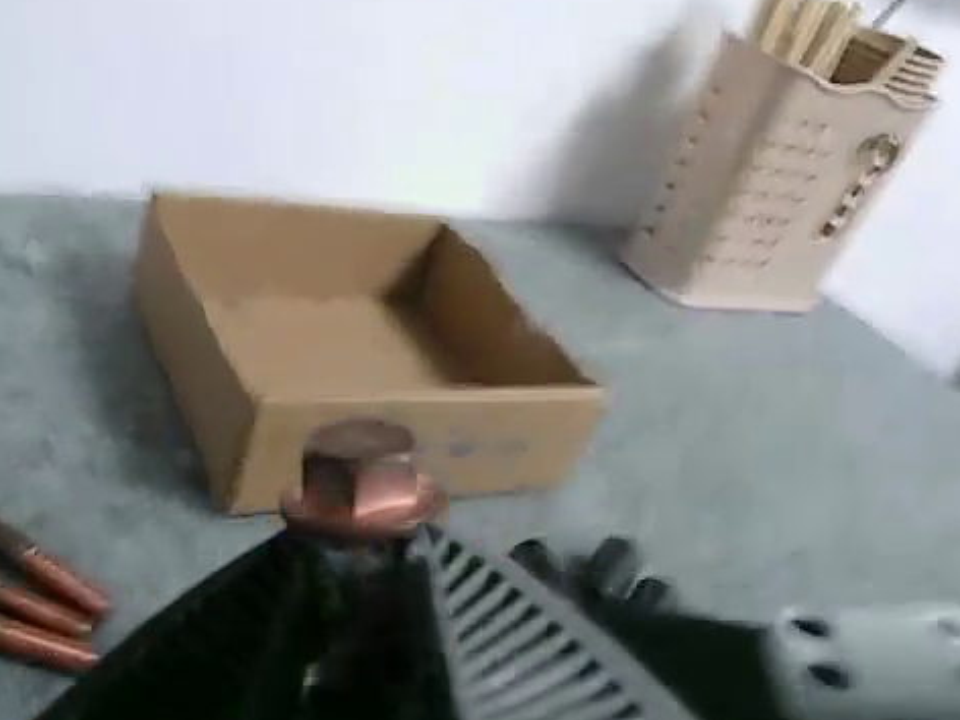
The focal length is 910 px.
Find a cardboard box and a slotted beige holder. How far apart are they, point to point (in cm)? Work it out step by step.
Cardboard box: pixel (295, 320), depth: about 46.7 cm
Slotted beige holder: pixel (784, 153), depth: about 59.0 cm
Gap across the image: about 32.3 cm
Depth gap = 59.0 - 46.7 = 12.3 cm
Total distance = sqrt(gap across the image^2 + depth gap^2) = sqrt(32.3^2 + 12.3^2) = 34.6 cm
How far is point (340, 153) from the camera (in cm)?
54.8
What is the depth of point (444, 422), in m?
0.350
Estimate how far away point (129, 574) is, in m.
0.300
